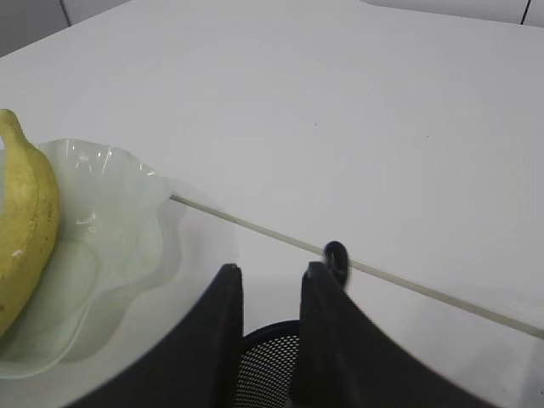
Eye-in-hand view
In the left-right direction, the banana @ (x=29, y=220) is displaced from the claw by 7 inches left.
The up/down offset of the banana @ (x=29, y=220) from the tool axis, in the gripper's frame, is 3 inches down.
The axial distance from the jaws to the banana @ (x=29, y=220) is 7 inches.
